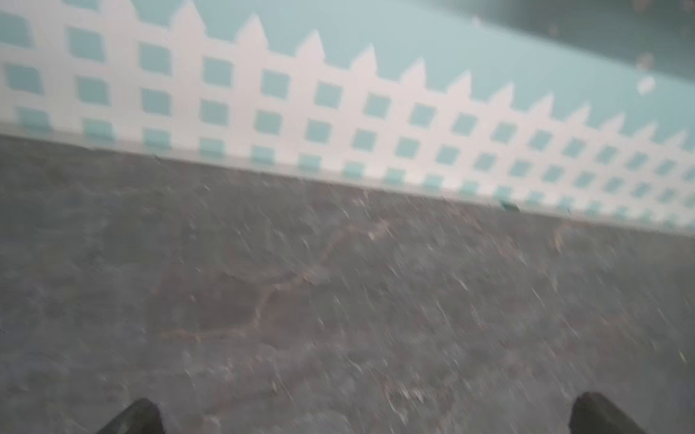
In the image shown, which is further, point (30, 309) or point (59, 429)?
point (30, 309)

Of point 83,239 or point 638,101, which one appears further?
point 638,101

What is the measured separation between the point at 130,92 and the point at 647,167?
2.350 feet

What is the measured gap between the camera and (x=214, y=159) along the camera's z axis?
500 mm

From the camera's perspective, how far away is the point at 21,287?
1.124 feet

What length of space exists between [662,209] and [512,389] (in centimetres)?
51.2

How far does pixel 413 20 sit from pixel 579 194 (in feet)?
1.35

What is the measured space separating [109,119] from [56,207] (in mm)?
113

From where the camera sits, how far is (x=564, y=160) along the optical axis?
585 mm

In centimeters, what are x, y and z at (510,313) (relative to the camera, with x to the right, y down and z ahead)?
(18.7, 10.1, 47.0)

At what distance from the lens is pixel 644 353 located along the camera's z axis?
0.50m

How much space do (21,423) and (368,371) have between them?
0.25 meters

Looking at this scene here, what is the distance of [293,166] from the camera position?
536mm

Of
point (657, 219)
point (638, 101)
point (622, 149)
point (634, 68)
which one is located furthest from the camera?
point (657, 219)

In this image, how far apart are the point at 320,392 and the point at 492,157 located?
0.38 metres

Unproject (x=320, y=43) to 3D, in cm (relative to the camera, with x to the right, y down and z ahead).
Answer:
(-2.7, -16.9, 41.8)

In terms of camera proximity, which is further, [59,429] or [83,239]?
[83,239]

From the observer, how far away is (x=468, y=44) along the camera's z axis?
437 mm

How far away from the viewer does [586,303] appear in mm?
518

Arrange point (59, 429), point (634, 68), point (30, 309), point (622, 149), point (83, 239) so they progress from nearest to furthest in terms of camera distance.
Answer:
point (59, 429), point (30, 309), point (83, 239), point (634, 68), point (622, 149)

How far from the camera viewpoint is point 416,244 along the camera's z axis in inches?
19.35

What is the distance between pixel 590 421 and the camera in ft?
0.29

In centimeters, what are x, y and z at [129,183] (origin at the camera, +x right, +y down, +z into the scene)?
(-22.0, -3.4, 42.8)
